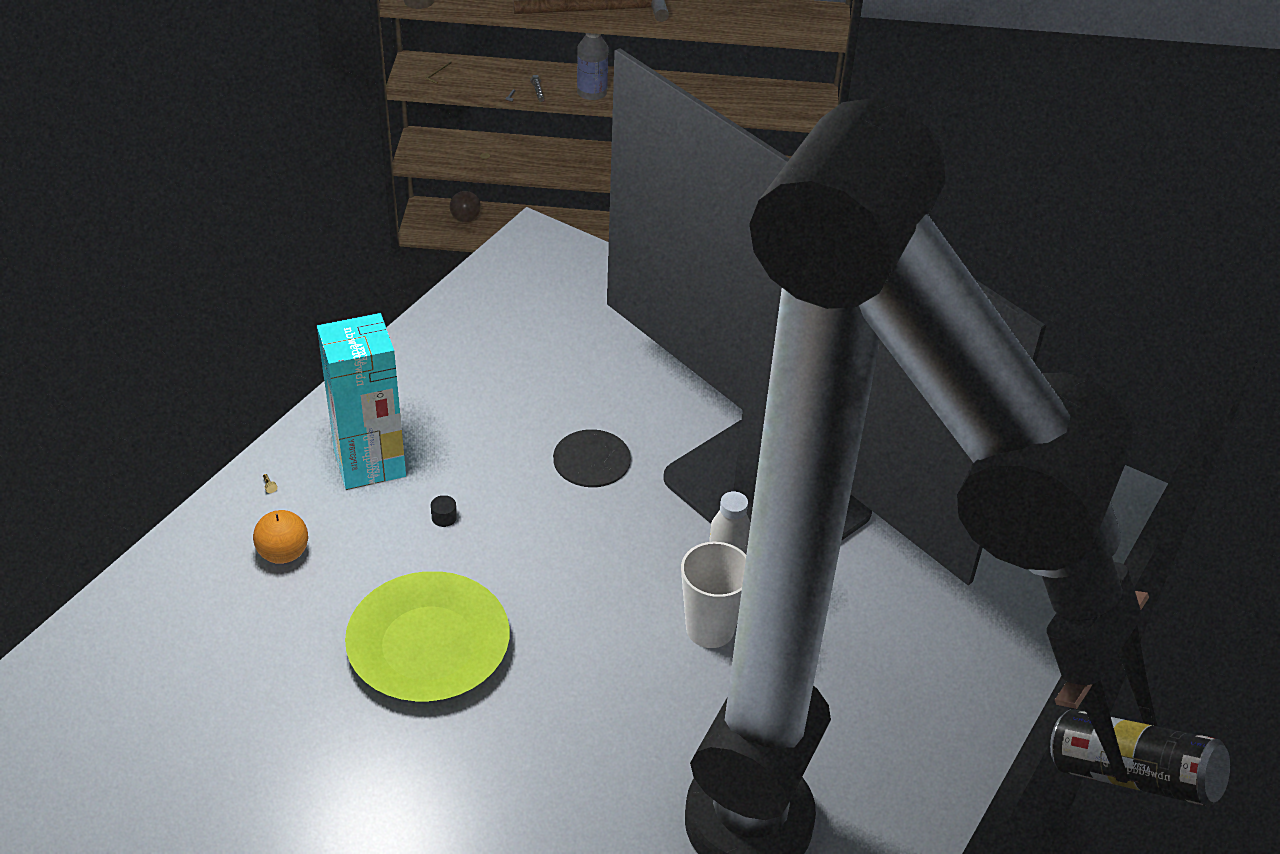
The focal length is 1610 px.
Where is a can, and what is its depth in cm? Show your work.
Pixel: (1144, 758)
Opposite edges: (1052, 735), (1228, 776)
Span in the image = sqrt((1228 - 1052)**2 + (776 - 735)**2) = 181 px
Real span ~ 13.9 cm
Distance = focal length * real span / span in the image = 1610 * 13.9 / 181 = 123.6 cm
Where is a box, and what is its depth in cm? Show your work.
Pixel: (362, 400)
Opposite edges: (328, 406), (398, 396)
Span in the image = sqrt((398 - 328)**2 + (406 - 396)**2) = 71 px
Real span ~ 8.0 cm
Distance = focal length * real span / span in the image = 1610 * 8.0 / 71 = 181.4 cm
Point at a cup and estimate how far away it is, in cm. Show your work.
Pixel: (712, 577)
Opposite edges: (702, 646), (716, 542)
Span in the image = sqrt((716 - 702)**2 + (646 - 542)**2) = 105 px
Real span ~ 11.6 cm
Distance = focal length * real span / span in the image = 1610 * 11.6 / 105 = 177.9 cm
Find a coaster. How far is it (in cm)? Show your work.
Pixel: (591, 458)
Opposite edges: (553, 458), (630, 458)
Span in the image = 630 - 553 = 77 px
Real span ~ 9.5 cm
Distance = focal length * real span / span in the image = 1610 * 9.5 / 77 = 198.6 cm
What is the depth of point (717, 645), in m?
1.801
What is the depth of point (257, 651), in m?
1.777
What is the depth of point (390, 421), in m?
1.897
